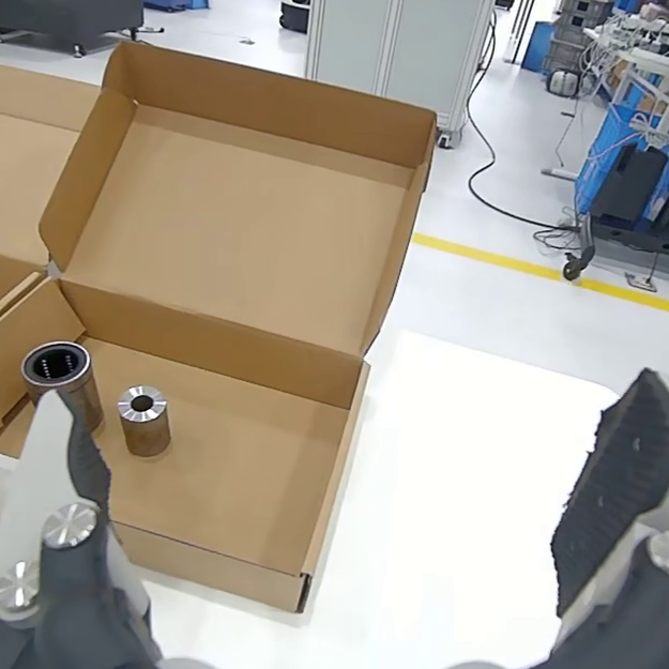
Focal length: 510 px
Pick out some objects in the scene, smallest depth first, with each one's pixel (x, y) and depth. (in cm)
- metal cylinder: [64, 367]; 42.2 cm
- metal cylinder: [142, 411]; 42.2 cm

